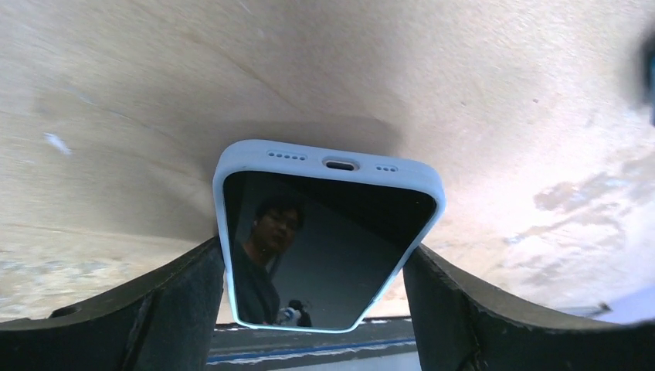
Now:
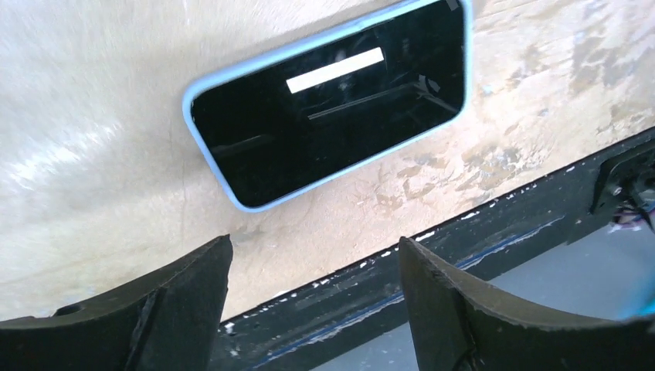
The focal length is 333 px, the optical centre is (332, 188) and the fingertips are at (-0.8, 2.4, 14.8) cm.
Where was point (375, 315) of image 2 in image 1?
[291, 357]
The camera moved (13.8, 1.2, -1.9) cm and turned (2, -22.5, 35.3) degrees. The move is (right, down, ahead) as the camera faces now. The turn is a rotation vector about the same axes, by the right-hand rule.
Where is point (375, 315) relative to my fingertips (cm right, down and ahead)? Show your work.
Same point in image 1: (291, 357)
Lens distortion: small
With the camera's turn undone = (291, 357) rotated by (-2, 22.5, -35.3) degrees = (540, 338)
Shift in x = 540 - 375 = 165 px
Pixels from centre = 540 - 332 = 208 px
Depth = (focal length * move right - pixels from centre * move ahead) / shift = (333 * 13.8 - 208 * (-1.9)) / 165 = (4595.4 - (-395.2)) / 165 = 4990.6 / 165 = 30.2 cm
Right of the camera = (x - centre x) * depth / focal length = (375 - 332) * 30.2 / 333 = 3.9 cm
Down from the camera = (y - centre y) * depth / focal length = (315 - 188) * 30.2 / 333 = 11.5 cm
Offset = (right, down, depth) - fingertips = (3.9, 11.5, 30.2) - (-0.8, 2.4, 14.8) = (4.7, 9.1, 15.4) cm
Would the fingertips close on that exact spot? no
